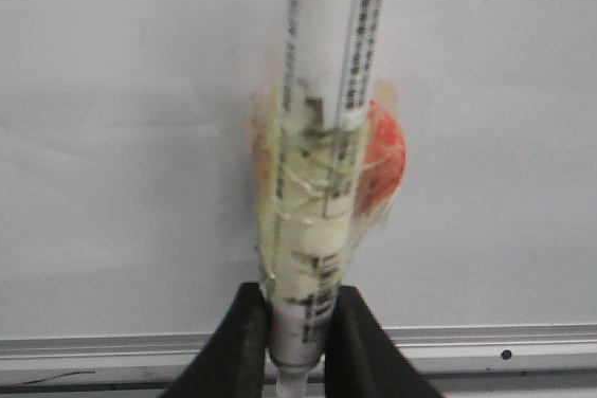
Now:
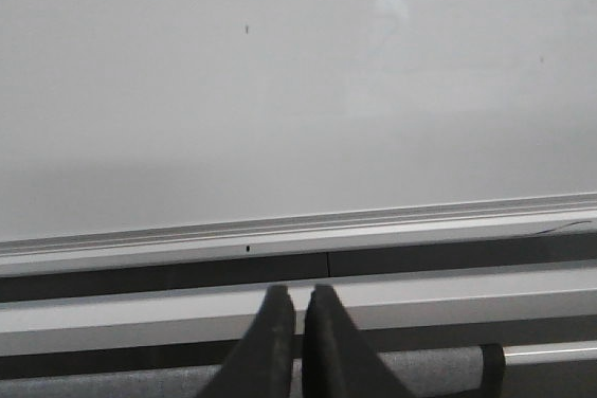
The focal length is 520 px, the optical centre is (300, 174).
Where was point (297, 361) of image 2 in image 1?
on the gripper
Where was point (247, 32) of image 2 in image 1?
out of view
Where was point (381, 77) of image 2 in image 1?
out of view
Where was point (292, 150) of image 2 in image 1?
out of view
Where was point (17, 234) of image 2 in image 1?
out of view
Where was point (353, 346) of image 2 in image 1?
on the gripper
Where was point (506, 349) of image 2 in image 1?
out of view
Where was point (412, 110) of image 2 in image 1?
out of view
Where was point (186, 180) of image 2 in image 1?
out of view
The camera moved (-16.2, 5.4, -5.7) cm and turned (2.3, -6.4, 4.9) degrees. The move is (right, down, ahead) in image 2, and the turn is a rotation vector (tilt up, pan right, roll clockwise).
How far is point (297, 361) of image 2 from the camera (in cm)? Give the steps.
Same point in image 1: it moves with the camera, so can't triangulate
Depth ≈ 12.8 cm
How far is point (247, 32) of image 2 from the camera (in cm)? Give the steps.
Same point in image 1: out of view, so can't triangulate
Depth ≈ 17.1 cm
